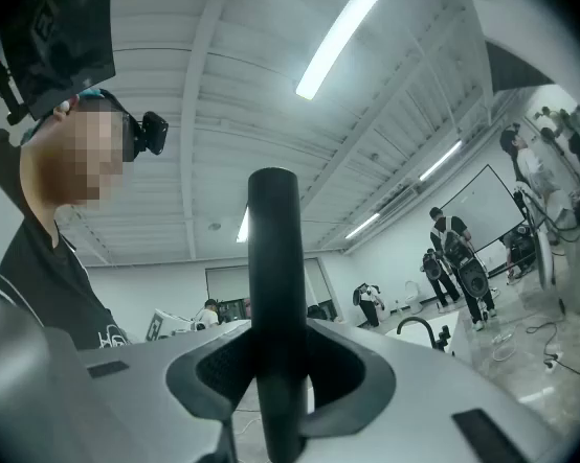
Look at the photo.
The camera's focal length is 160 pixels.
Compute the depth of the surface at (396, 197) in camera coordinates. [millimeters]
~3447 mm.
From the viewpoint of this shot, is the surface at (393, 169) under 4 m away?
Yep.
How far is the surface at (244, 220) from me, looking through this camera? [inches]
~85.2 in.
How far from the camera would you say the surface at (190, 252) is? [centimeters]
~266.4 cm.
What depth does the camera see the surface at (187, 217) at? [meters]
~1.905 m.
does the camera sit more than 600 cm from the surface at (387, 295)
Nope.
